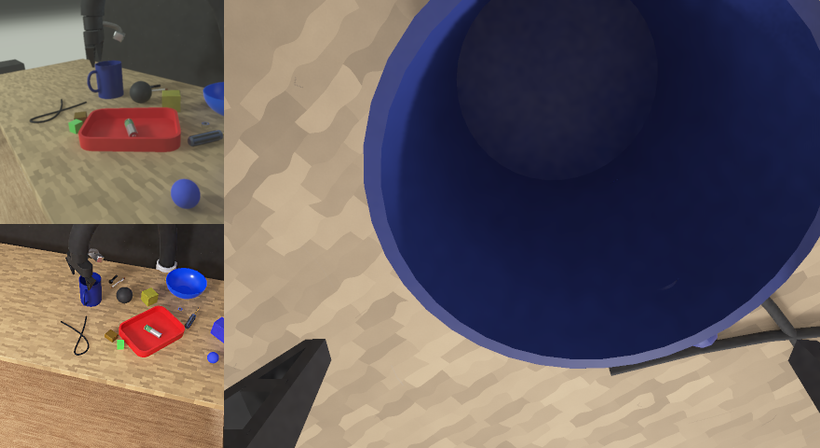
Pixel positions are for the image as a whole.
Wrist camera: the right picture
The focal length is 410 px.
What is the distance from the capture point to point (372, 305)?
8.91 inches

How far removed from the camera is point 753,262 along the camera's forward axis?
3.59 inches

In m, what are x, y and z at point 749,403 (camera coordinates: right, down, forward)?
(0.147, 0.116, 0.269)

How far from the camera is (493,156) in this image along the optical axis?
0.18 m

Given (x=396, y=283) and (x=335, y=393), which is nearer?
(x=396, y=283)

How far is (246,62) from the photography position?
0.543 ft

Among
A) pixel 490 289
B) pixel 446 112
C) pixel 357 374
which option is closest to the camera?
pixel 490 289

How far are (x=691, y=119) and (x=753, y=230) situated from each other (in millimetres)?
52

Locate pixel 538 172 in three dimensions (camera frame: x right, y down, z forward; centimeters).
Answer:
(0.7, -2.3, 18.5)

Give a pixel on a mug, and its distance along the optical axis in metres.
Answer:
(598,169), 0.184 metres

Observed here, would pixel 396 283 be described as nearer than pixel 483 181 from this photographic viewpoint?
No

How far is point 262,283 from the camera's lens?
0.22m

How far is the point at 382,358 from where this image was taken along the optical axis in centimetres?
24.6

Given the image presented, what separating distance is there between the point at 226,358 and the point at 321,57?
191 millimetres

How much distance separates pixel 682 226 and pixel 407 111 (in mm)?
81

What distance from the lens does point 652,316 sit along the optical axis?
0.336ft

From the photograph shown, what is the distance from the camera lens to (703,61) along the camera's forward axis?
0.383ft

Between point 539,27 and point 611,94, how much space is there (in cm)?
3.9
